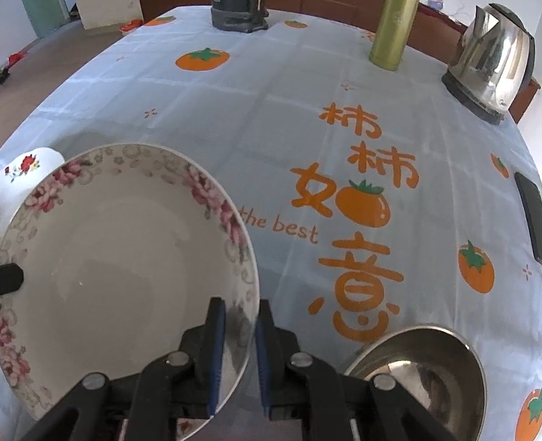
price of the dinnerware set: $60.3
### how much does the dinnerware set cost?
the dinnerware set costs $60.3.

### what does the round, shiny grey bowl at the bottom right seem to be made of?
it seems to be made of metal, probably stainless steel.

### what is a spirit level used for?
a spirit level is used to check whether a surface is perfectly horizontal or vertical.

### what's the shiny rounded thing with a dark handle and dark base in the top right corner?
it looks like an electric kettle.

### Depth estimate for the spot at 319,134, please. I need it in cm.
Approx. 30.1 cm

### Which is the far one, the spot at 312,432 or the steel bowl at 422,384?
The steel bowl at 422,384

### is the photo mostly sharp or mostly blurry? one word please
sharp

